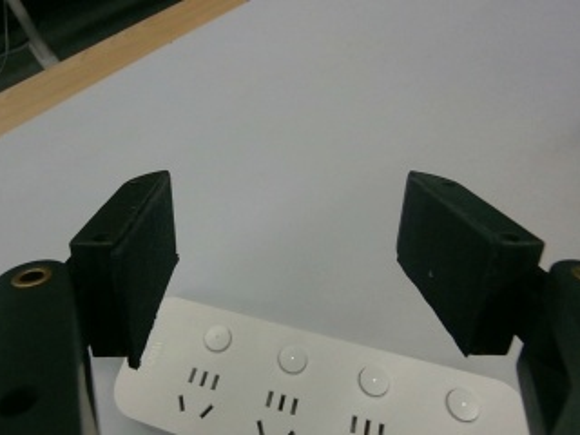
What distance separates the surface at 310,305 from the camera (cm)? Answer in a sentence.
The camera is separated from the surface at 310,305 by 25.4 cm.
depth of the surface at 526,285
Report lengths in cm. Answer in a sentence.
Relative to the camera, the surface at 526,285 sits at a depth of 8.1 cm.
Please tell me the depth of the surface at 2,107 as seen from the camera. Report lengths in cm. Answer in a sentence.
Along the camera's viewing axis, the surface at 2,107 is 38.9 cm out.
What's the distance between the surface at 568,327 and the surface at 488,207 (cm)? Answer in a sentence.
The real-world distance between the surface at 568,327 and the surface at 488,207 is approximately 3.2 cm.
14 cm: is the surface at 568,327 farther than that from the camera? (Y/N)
N
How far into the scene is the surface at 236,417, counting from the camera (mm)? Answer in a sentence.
The surface at 236,417 lies at roughly 192 mm from the camera.
